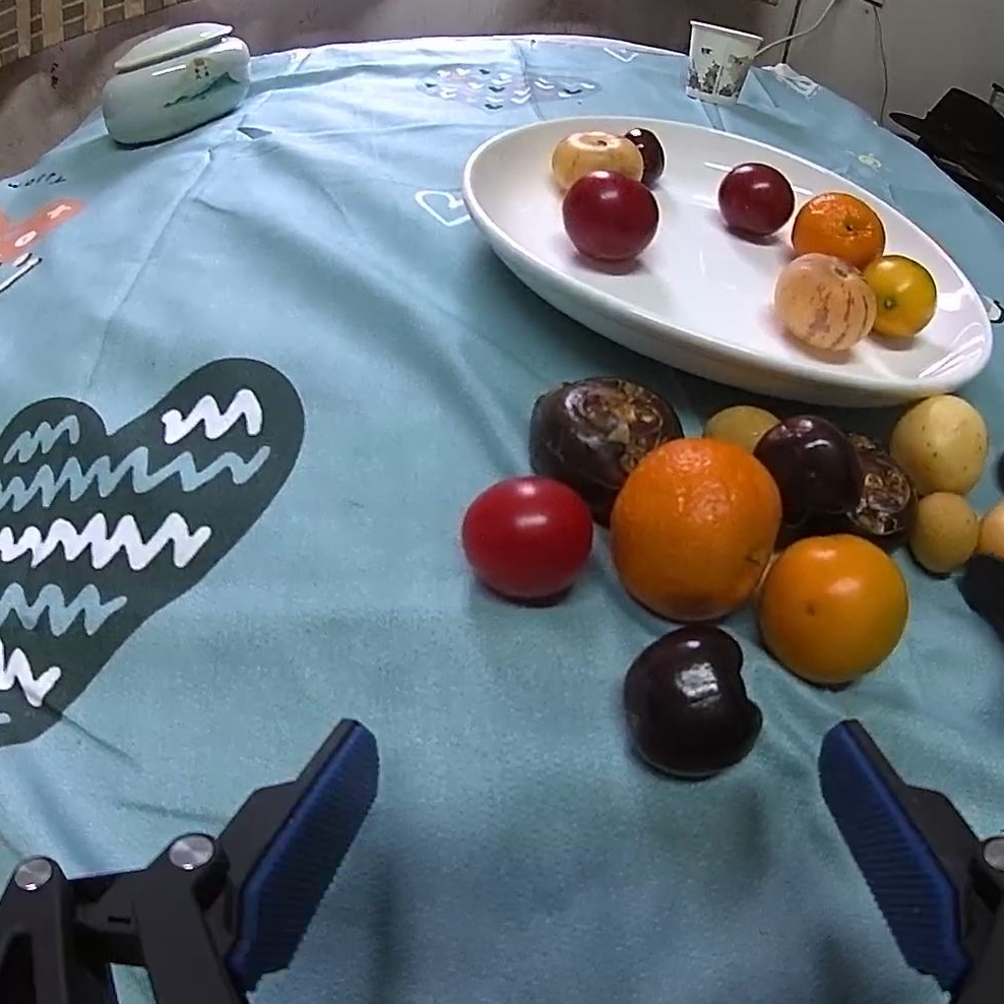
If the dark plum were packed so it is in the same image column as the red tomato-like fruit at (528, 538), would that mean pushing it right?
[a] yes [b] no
[b] no
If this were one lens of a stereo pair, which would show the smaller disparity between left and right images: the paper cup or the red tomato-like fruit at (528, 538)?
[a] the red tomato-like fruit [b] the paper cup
[b] the paper cup
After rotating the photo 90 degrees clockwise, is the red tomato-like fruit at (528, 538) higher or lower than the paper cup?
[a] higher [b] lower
[a] higher
